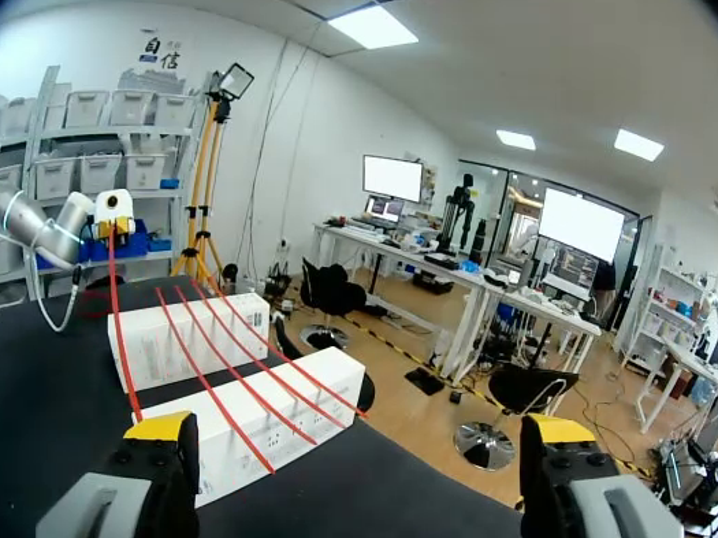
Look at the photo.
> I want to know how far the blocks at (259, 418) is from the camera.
23.5 cm.
